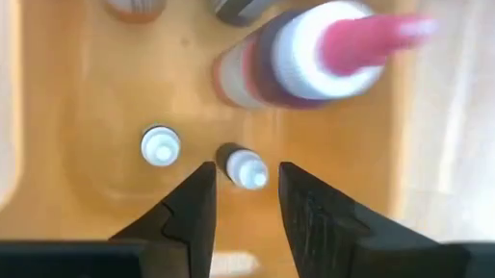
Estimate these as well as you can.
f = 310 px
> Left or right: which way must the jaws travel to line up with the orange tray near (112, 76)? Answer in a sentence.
For alignment with the orange tray near (112, 76), the direction of travel is left.
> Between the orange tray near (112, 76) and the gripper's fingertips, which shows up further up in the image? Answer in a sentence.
In the image, the orange tray near (112, 76) appears further up.
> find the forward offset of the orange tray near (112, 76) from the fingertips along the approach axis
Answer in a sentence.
The remaining forward travel before the fingers are even with the orange tray near (112, 76) is 0.073 m.
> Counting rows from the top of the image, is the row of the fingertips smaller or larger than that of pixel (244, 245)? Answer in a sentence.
The row number is smaller for the fingertips.
